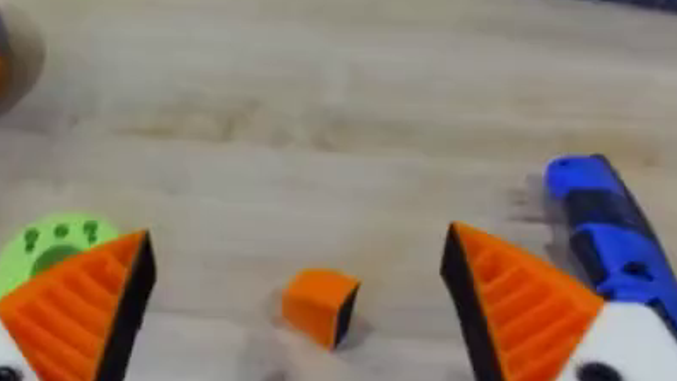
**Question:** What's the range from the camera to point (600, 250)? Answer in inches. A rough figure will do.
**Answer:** Approximately 16 inches.

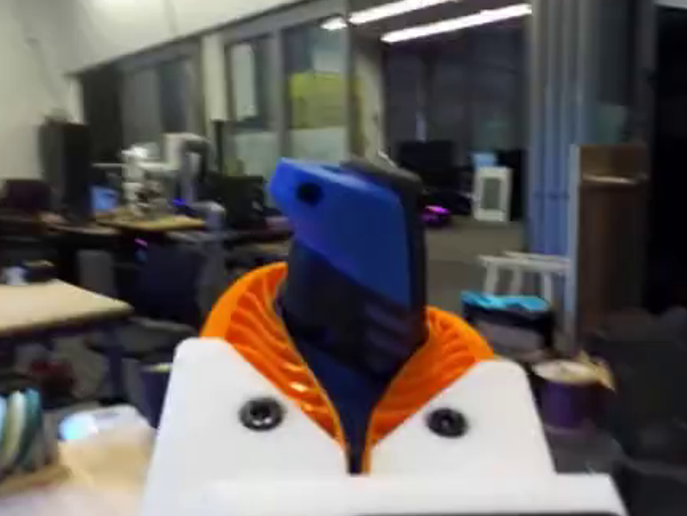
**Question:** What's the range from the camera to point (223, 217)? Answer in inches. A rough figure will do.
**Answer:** Approximately 166 inches.

